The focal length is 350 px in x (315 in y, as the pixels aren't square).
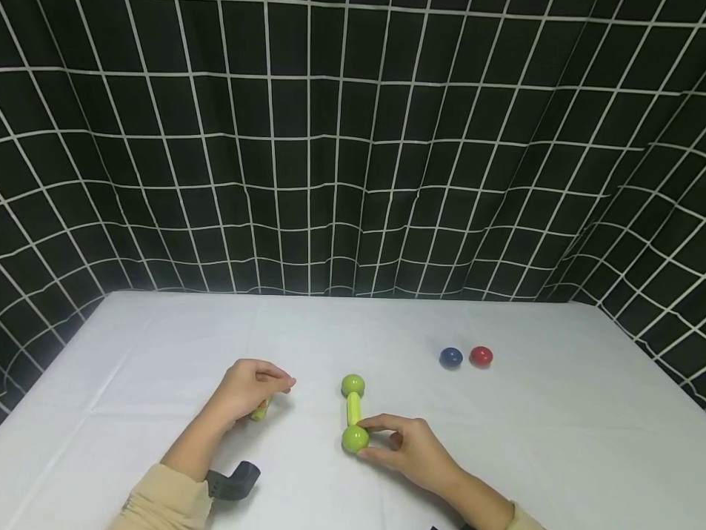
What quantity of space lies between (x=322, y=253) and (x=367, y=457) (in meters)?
0.369

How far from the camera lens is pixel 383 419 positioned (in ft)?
1.435

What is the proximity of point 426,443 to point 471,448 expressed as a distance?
10.2cm

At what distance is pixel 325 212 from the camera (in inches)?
23.75

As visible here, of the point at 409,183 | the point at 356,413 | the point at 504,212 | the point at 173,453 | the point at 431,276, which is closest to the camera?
the point at 173,453

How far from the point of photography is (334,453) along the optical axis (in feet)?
1.478

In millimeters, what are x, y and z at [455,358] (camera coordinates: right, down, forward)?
(164, 166, 578)

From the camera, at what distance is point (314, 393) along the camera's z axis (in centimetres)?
51.7

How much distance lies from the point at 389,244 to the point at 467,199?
157 millimetres

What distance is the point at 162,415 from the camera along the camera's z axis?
470 millimetres

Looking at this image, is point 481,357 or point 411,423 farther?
point 481,357

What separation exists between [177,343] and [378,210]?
16.32 inches

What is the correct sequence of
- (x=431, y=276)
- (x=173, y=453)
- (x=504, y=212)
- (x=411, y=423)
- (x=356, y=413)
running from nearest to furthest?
(x=173, y=453), (x=411, y=423), (x=356, y=413), (x=504, y=212), (x=431, y=276)

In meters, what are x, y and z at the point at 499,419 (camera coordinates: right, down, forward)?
(0.206, 0.242, 0.513)

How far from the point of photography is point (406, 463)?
406mm

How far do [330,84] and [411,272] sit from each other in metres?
0.395

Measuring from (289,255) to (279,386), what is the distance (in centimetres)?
27.5

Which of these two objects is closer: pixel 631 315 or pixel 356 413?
pixel 356 413

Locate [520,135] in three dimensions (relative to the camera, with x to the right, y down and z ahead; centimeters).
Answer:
(25.1, -21.6, 54.8)

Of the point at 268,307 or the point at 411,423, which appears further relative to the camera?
the point at 268,307

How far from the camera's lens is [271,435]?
0.458 m

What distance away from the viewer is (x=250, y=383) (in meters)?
0.415

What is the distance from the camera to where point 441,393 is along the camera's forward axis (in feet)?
1.781
